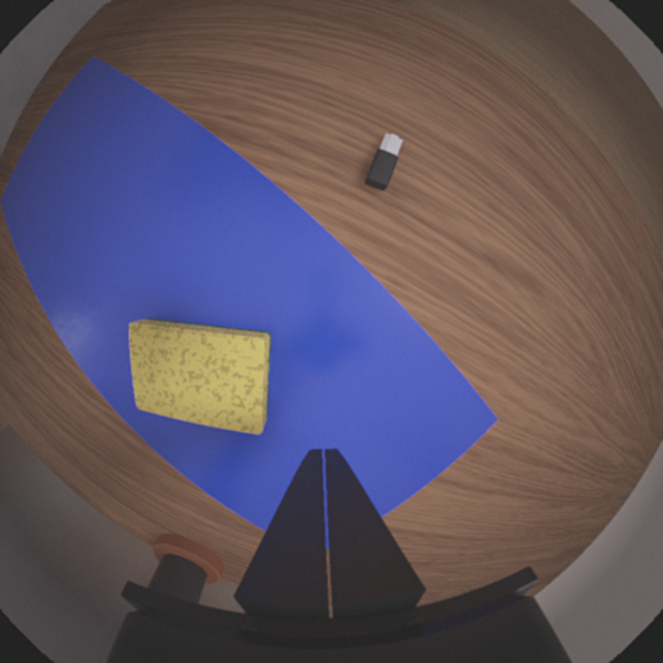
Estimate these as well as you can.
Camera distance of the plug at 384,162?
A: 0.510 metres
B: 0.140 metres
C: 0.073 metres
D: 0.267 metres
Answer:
B
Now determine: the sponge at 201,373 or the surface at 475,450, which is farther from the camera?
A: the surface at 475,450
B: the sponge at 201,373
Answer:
A
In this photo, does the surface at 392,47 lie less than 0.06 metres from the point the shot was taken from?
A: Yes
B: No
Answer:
B
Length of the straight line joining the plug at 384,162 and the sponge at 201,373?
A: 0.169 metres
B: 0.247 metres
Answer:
A
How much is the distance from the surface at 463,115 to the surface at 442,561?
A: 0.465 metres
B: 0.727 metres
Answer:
A
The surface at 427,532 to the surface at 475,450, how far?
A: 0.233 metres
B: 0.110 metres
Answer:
B
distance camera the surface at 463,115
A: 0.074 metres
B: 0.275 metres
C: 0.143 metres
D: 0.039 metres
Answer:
C
